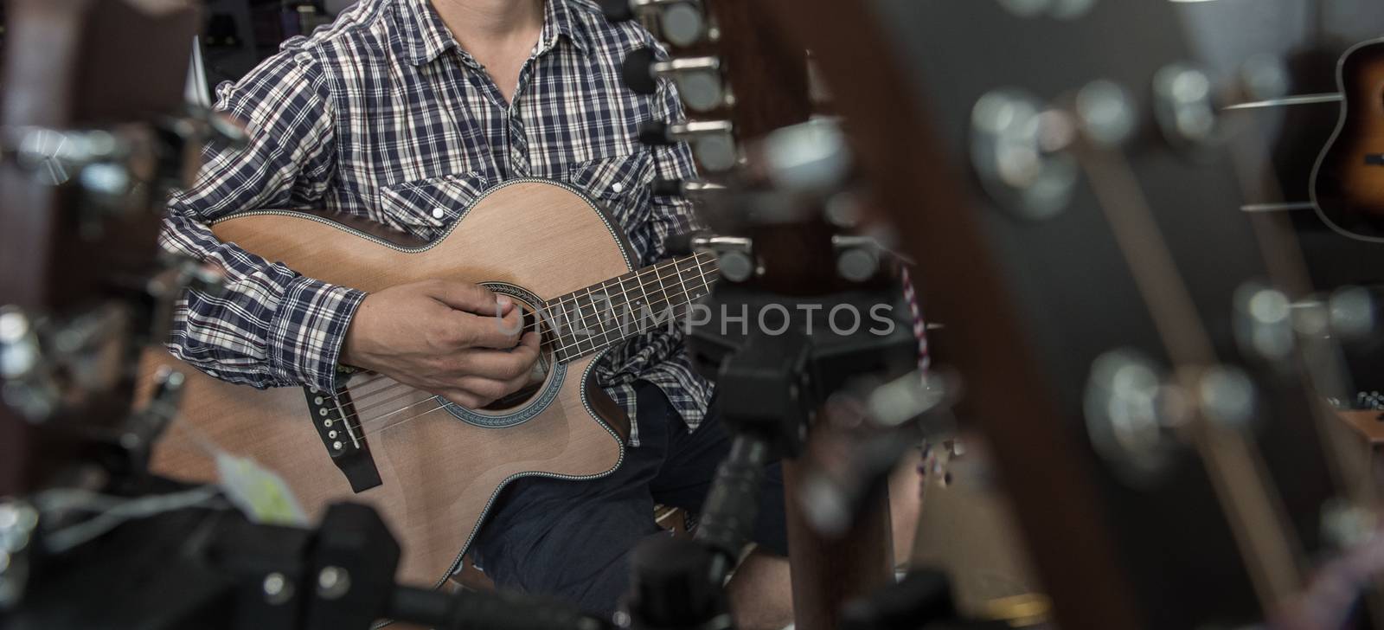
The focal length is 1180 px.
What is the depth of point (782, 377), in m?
0.613
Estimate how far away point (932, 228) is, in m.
0.476
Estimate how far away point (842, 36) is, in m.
0.473
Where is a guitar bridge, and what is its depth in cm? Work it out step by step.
Position in the image: (342, 438)
Edges: (316, 388), (370, 488)
Span in pixels = sqrt((370 - 316)^2 + (488 - 388)^2) = 114 px
True span ≈ 11.0 cm
Distance = focal length * true span / span in pixels = 1180 * 11.0 / 114 = 113.9 cm
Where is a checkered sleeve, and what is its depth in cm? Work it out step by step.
Position in the image: (256, 287)
Edges: (253, 384), (273, 57)
Span in pixels = sqrt((273 - 253)^2 + (384 - 57)^2) = 328 px
True span ≈ 31.4 cm
Distance = focal length * true span / span in pixels = 1180 * 31.4 / 328 = 113.0 cm
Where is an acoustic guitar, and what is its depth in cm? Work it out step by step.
Position in the image: (426, 428)
Edges: (156, 470), (712, 258)
Span in pixels = sqrt((712 - 156)^2 + (470 - 258)^2) = 595 px
True span ≈ 59.4 cm
Distance = focal length * true span / span in pixels = 1180 * 59.4 / 595 = 117.8 cm
